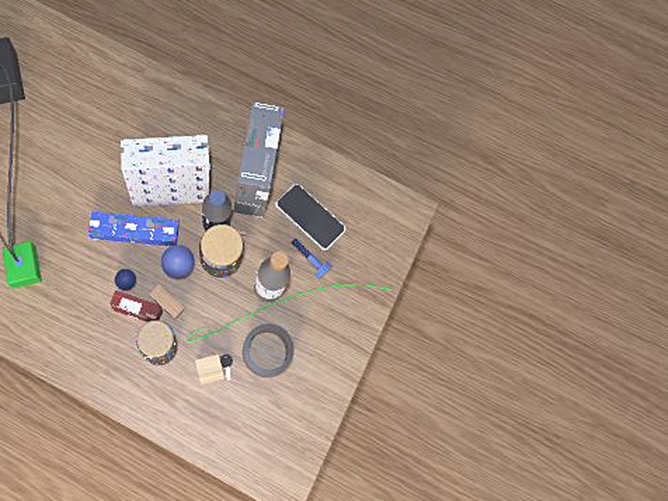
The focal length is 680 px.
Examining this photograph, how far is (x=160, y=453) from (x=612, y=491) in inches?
49.97

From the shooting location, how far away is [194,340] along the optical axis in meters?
1.336

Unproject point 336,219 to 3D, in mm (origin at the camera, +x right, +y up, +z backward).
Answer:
(3, 66, -1449)

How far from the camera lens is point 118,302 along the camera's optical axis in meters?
1.261

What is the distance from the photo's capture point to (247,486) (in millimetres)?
1290

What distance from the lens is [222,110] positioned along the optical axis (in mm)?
1479

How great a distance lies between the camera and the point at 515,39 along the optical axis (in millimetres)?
2443

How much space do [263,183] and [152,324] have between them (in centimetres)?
32.7

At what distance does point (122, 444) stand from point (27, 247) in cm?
79.0

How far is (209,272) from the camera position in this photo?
135.9cm

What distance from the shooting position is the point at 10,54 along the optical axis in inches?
53.08

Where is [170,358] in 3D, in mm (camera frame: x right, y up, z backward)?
(-310, -204, -1284)

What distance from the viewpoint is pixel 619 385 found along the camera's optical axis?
2.163 meters

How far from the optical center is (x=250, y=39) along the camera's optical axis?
2262mm

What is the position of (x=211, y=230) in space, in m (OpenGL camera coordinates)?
(-0.238, 0.038, -1.298)
